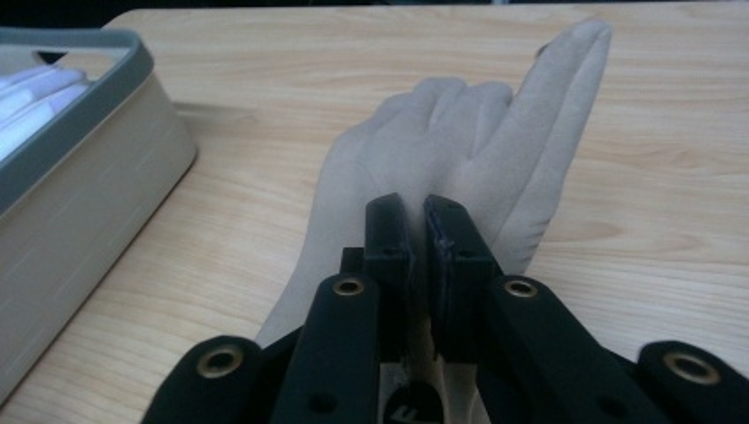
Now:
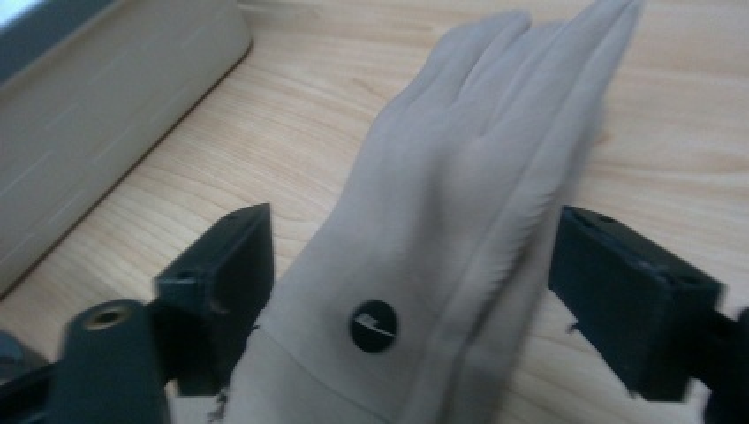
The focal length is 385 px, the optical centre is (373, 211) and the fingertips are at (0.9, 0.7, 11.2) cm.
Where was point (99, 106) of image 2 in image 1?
[56, 243]
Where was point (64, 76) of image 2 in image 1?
[21, 224]
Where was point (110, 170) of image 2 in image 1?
[69, 303]
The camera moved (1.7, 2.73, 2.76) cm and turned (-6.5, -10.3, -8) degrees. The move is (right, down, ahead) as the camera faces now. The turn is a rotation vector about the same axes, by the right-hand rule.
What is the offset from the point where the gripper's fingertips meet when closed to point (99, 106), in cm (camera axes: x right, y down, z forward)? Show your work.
In image 1: (56, 243)
Lens distortion: small
Corrected for the turn = (56, 243) rotated by (6.5, 10.3, 8) degrees = (159, 163)
Shift in x = 159 − 99 = 60 px
Pixels from centre = 159 − 373 = -214 px
Depth = (focal length × move right − pixels from centre × move ahead) / shift = (385 × 1.7 − (-214) × 2.76) / 60 = (654.5 − (-590.64)) / 60 = 1245.14 / 60 = 20.8 cm
Right of the camera ≈ -15.0 cm
Down from the camera ≈ -5.7 cm
Offset = (right, down, depth) − fingertips = (-15.0, -5.7, 20.8) − (0.9, 0.7, 11.2) = (-15.9, -6.4, 9.6) cm
Between the fingers? no
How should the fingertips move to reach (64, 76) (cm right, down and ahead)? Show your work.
In image 1: (21, 224)
Lens distortion: small
Corrected for the turn = (21, 224) rotated by (6.5, 10.3, 8) degrees = (133, 143)
Shift in x = 133 − 64 = 69 px
Pixels from centre = 133 − 373 = -240 px
Depth = (focal length × move right − pixels from centre × move ahead) / shift = (385 × 1.7 − (-240) × 2.76) / 69 = (654.5 − (-662.4)) / 69 = 1316.9 / 69 = 19.1 cm
Right of the camera ≈ -15.5 cm
Down from the camera ≈ -6.8 cm
Offset = (right, down, depth) − fingertips = (-15.5, -6.8, 19.1) − (0.9, 0.7, 11.2) = (-16.4, -7.5, 7.9) cm
Between the fingers? no
